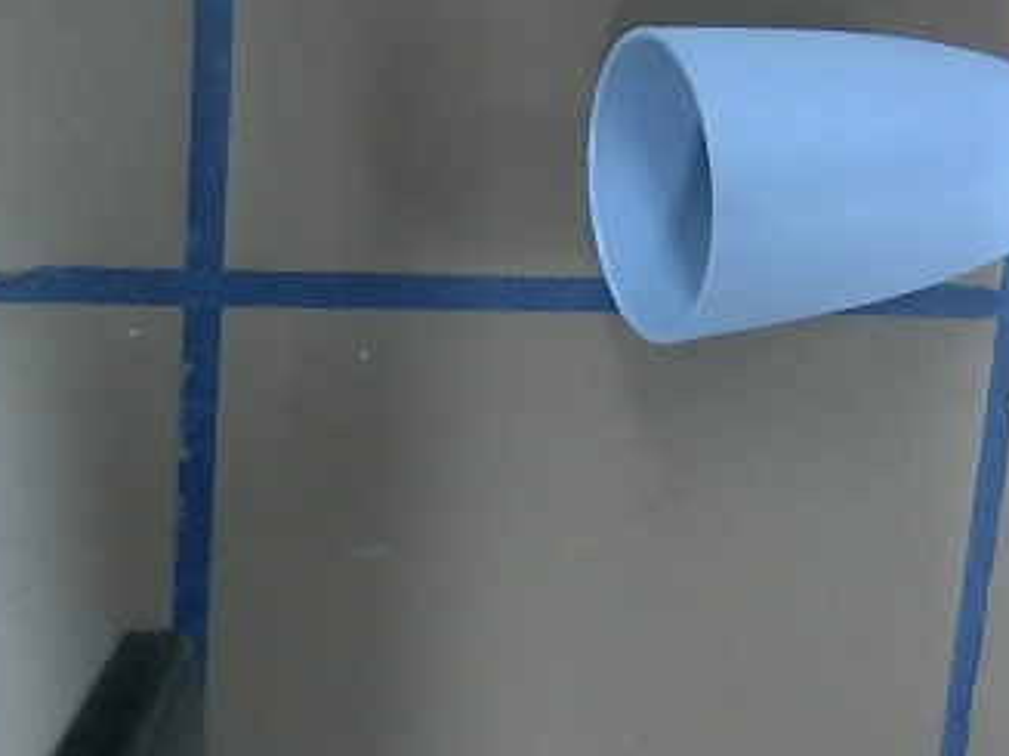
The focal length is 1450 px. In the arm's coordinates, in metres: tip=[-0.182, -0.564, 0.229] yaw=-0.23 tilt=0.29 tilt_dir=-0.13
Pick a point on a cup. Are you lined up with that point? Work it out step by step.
Cup: pixel (785, 174)
Spot straight below the gripper: (329, 305)
Gap right in the picture ≈ 0.098 m
Gap up in the picture ≈ 0.037 m
Picture right, in the arm's axes = (cos(yaw), sin(yaw)) = (cos(-0.23), sin(-0.23)) = (0.974, -0.228)
Picture up, in the arm's axes = (-sin(yaw), cos(yaw)) = (0.228, 0.974)
Move = gap right × picture right + gap up × picture up = 0.098 × (0.974, -0.228) + 0.037 × (0.228, 0.974) = (0.104, 0.014) m
Goal = tip + move = (-0.182, -0.564) + (0.104, 0.014) = (-0.078, -0.550) m
Length of the move = √(0.104² + 0.014²) = 0.105 m
Lined up (within 0.02 m)? 0.105 ≥ 0.02, so no
